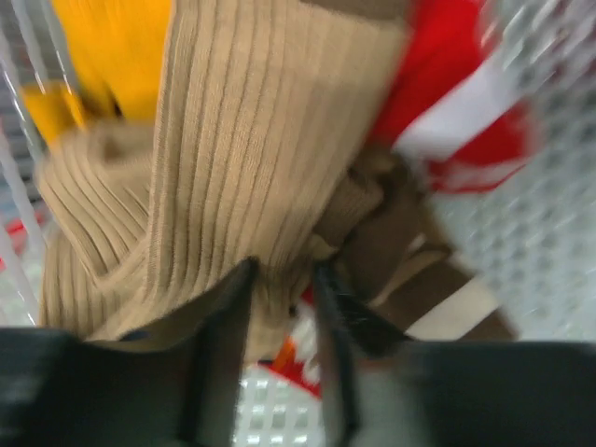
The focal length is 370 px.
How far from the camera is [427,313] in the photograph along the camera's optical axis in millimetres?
144

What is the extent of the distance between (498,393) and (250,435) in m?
0.27

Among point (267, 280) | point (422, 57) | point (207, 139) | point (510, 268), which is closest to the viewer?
point (422, 57)

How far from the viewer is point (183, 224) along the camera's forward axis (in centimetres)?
12.9

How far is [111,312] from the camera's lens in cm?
15.8

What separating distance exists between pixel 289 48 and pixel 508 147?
0.07m

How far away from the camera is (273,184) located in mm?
118

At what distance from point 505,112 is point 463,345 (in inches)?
3.39

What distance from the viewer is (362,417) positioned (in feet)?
0.18

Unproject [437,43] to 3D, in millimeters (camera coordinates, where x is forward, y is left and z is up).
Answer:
(93, -36, 46)

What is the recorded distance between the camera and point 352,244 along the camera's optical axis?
0.435 feet

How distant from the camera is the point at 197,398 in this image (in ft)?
0.23

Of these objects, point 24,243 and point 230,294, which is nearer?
point 230,294

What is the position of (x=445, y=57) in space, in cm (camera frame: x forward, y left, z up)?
(9.4, -3.8, 4.3)

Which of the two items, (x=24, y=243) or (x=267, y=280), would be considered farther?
(x=24, y=243)

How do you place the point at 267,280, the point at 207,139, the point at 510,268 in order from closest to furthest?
the point at 207,139 → the point at 267,280 → the point at 510,268

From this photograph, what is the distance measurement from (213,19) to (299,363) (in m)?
0.15

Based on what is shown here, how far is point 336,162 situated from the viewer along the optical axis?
4.54 inches

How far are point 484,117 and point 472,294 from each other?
0.282 ft

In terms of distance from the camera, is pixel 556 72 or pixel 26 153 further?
pixel 26 153

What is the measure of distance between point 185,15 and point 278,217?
66 millimetres

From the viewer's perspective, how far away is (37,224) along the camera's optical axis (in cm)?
17.1

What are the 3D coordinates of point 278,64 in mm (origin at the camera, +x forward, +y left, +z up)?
(100, 5, 43)
